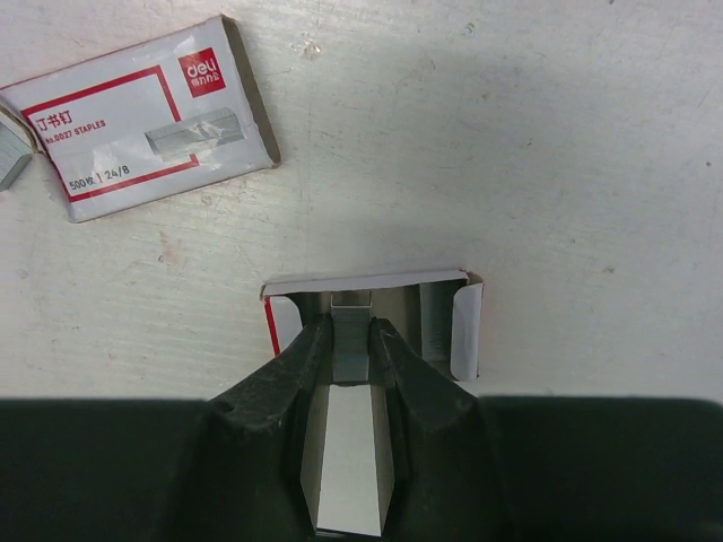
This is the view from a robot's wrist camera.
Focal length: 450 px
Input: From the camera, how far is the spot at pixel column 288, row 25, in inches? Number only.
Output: 4.7
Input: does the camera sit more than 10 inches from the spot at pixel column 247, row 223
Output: no
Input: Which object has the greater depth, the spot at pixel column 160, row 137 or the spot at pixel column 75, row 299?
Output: spot at pixel column 75, row 299
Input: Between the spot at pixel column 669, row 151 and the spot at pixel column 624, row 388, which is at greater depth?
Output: spot at pixel column 624, row 388
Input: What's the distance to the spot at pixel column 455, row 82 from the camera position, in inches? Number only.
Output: 4.9
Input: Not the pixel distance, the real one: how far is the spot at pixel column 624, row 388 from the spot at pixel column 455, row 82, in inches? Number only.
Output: 5.1
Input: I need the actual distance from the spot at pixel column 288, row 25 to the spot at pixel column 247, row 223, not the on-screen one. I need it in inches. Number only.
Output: 2.3
